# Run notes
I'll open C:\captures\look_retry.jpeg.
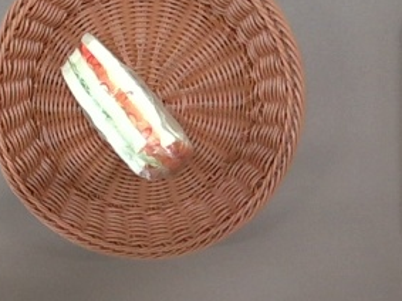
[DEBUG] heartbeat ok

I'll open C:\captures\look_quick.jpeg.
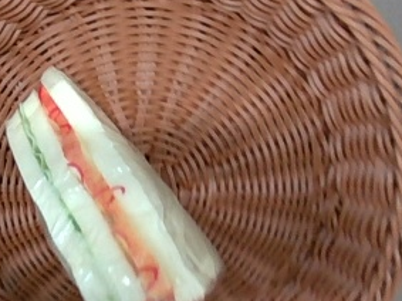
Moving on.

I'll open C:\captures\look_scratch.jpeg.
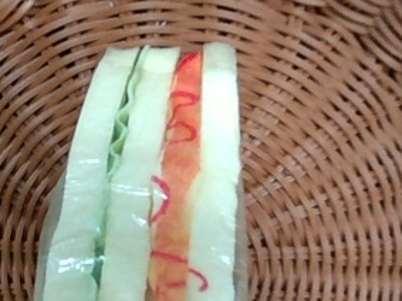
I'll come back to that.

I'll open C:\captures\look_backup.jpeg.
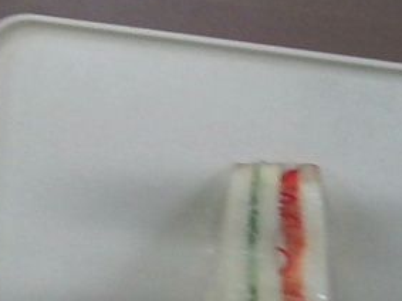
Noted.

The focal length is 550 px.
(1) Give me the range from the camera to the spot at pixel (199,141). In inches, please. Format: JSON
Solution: {"estimate_in": 12.6}
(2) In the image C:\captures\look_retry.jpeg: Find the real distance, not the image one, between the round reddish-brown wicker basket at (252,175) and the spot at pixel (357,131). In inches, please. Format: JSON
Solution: {"estimate_in": 4.9}
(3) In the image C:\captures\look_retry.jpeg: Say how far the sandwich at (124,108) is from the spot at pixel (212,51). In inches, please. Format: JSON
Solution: {"estimate_in": 4.9}
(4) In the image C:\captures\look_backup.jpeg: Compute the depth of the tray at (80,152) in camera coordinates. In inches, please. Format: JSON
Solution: {"estimate_in": 12.6}
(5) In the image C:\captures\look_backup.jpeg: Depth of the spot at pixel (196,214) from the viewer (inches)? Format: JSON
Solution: {"estimate_in": 12.8}
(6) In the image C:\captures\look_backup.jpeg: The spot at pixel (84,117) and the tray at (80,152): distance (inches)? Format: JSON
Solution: {"estimate_in": 0.8}
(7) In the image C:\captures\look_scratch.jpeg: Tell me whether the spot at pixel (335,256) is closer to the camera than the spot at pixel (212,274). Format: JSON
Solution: {"estimate": false}
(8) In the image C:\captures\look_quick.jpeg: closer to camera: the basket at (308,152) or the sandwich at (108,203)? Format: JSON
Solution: {"estimate": "sandwich"}
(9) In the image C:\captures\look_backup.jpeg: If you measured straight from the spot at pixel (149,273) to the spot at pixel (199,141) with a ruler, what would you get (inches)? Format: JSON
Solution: {"estimate_in": 3.4}
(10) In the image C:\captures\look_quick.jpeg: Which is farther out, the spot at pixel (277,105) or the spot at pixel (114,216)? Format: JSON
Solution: {"estimate": "spot at pixel (277,105)"}
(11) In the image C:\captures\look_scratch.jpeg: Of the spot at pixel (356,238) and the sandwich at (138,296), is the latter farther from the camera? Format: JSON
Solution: {"estimate": false}
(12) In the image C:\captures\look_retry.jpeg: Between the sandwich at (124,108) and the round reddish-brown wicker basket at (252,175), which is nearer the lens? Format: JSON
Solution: {"estimate": "sandwich"}
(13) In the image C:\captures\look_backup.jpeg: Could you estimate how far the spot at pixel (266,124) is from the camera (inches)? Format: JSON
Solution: {"estimate_in": 12.6}
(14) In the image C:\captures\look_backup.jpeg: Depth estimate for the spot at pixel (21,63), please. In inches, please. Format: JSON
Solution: {"estimate_in": 12.3}
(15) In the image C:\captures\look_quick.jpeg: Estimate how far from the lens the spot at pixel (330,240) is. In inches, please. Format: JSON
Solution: {"estimate_in": 13.1}
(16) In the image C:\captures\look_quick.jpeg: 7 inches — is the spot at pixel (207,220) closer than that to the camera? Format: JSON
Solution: {"estimate": false}
